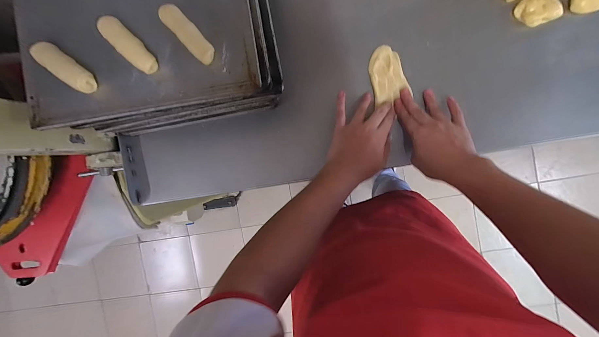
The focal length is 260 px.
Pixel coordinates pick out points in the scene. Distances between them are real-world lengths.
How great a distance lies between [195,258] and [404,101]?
139.3cm

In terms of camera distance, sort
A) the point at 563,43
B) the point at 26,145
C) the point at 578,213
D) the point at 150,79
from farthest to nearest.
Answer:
1. the point at 563,43
2. the point at 26,145
3. the point at 150,79
4. the point at 578,213

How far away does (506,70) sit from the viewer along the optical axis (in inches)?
19.15

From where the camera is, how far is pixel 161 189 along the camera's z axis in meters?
0.57

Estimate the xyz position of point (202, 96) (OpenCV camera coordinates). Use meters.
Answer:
(-0.130, -0.096, 0.346)

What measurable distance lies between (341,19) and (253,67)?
26.6 cm

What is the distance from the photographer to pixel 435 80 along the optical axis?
48.8cm

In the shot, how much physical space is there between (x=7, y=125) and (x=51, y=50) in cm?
15.7

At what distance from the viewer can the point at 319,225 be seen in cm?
36.1

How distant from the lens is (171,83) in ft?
1.16

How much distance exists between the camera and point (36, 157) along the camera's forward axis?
0.50 m

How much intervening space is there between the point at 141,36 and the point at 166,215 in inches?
23.48

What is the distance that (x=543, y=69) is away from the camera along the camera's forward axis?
481mm

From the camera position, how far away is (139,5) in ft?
1.20

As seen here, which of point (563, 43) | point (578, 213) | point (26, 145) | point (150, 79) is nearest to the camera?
point (578, 213)

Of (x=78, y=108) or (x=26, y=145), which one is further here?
(x=26, y=145)

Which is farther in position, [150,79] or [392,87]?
[392,87]

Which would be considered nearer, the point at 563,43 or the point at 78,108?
the point at 78,108

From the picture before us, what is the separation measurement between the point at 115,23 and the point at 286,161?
34.8cm

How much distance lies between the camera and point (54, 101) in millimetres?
363

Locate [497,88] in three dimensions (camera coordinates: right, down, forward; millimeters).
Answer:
(379, -153, 494)

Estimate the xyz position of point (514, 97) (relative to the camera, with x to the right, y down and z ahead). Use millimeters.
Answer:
(413, -136, 497)

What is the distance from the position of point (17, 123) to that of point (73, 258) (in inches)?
18.22
